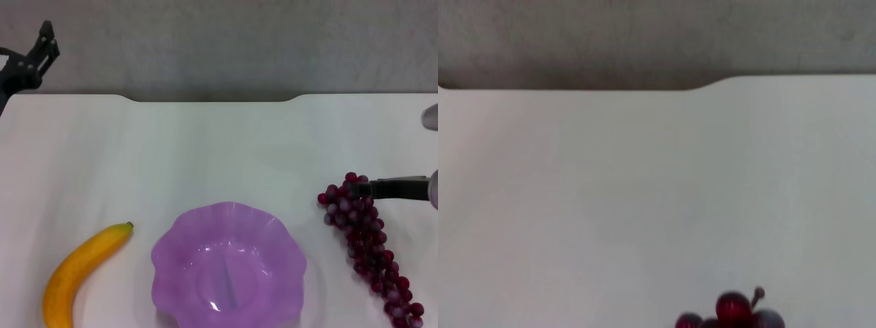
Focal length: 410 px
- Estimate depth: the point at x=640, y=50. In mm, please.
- 448 millimeters
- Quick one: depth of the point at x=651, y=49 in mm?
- 443 millimeters
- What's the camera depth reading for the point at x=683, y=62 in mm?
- 446 millimeters
